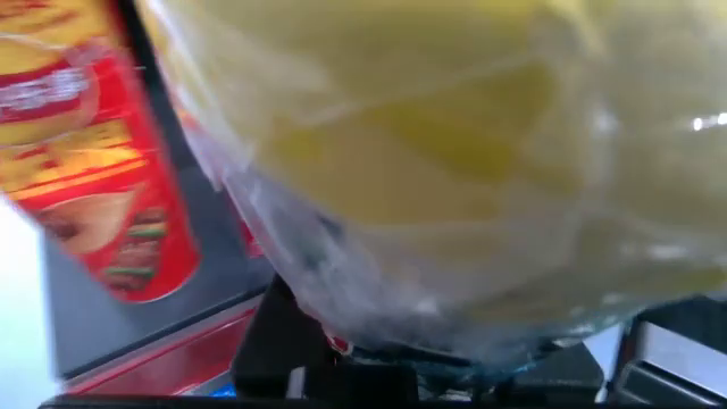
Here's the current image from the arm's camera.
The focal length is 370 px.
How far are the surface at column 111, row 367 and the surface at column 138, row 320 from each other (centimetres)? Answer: Close to 2.8 centimetres.
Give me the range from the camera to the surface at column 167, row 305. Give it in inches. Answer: Approximately 9.3 inches.
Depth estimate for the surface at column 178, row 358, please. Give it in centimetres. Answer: Its depth is about 22.7 centimetres.
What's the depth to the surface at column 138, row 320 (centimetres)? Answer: Maybe 22.9 centimetres.
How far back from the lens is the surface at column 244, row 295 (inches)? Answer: Close to 9.9 inches.
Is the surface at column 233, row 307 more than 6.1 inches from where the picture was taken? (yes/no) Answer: yes
